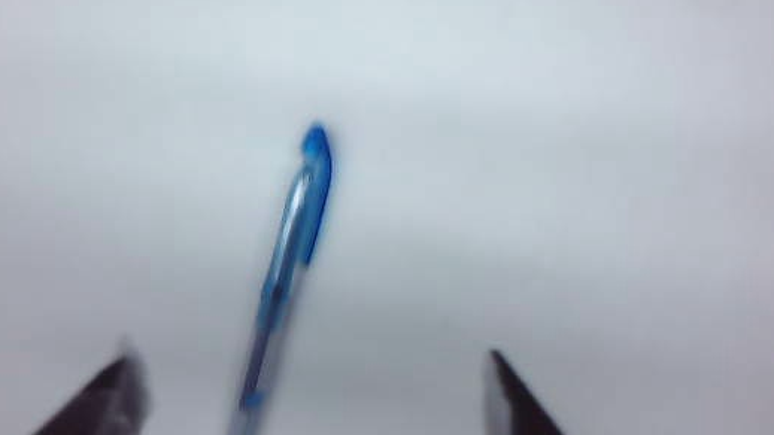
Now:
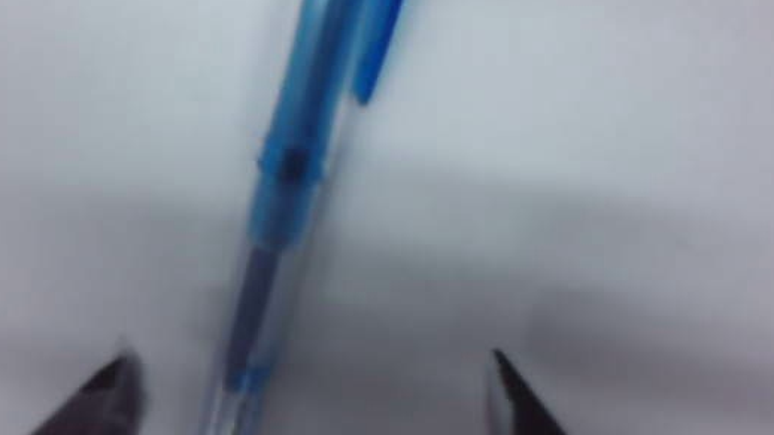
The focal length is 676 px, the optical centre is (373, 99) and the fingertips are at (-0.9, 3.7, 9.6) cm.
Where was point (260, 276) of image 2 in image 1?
[261, 343]
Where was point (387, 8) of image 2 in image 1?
[317, 223]
